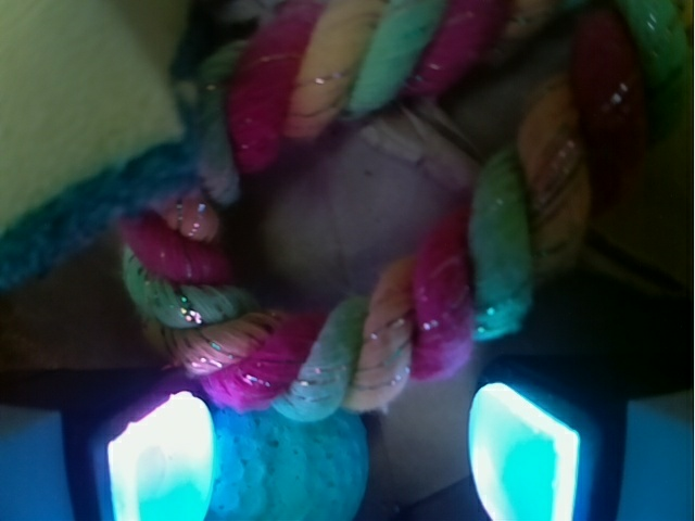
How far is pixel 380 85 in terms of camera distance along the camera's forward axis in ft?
0.21

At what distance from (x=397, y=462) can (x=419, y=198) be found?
0.235ft

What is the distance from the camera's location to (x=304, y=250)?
3.54 inches

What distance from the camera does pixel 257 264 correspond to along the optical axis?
0.09 metres

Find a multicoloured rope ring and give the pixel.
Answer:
[326,365]

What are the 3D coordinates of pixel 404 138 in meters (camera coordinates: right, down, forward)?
(0.016, -0.027, 0.075)

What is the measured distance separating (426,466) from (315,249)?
0.07 m

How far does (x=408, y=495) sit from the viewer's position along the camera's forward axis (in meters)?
0.10

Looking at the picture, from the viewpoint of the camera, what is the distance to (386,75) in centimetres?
6.5

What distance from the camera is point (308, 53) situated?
6.4cm

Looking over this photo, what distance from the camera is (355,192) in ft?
0.27

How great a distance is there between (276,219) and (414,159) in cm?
3.6

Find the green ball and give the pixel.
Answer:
(288, 468)

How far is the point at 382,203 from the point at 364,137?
0.049 feet

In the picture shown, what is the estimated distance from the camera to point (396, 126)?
74 mm

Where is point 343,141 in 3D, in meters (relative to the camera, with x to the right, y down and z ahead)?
(0.003, -0.027, 0.079)
